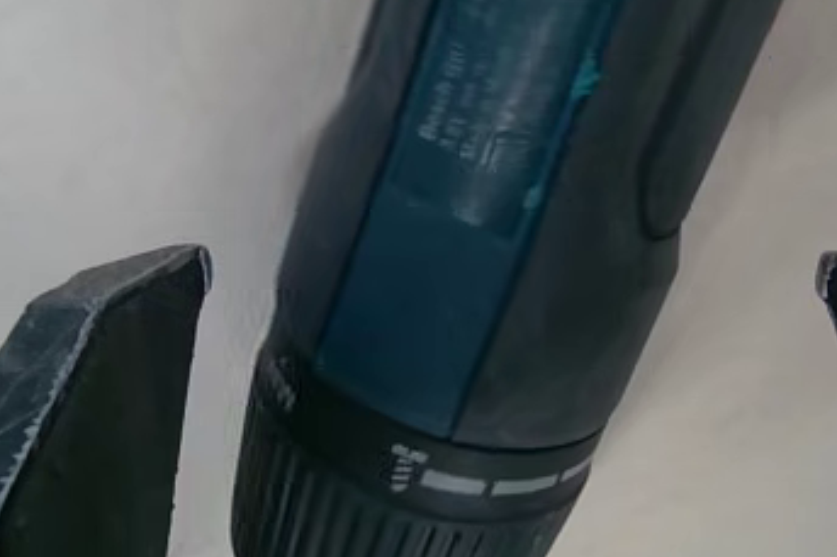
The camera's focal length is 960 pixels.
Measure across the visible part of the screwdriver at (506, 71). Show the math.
True size ≈ 3.5 cm
Edge pixels: (371, 16), (711, 156)
Size in pixels = √((711 - 371)² + (156 - 16)²) = 368 px
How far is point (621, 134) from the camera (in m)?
0.084
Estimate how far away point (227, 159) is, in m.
0.126
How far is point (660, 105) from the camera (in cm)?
8.4
